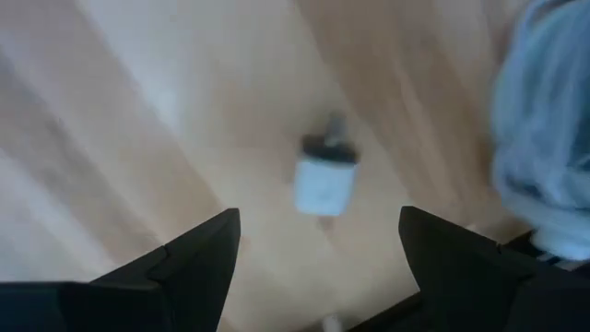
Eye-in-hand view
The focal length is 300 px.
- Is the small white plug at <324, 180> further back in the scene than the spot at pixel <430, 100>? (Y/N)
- N
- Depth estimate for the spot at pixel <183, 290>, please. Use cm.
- Approx. 6.5 centimeters
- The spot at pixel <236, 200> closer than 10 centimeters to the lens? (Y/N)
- N
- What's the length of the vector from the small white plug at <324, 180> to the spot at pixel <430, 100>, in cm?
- Approx. 8.4 centimeters
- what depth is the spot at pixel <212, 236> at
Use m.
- Approx. 0.080 meters
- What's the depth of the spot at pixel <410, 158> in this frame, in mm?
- Approx. 184 millimeters
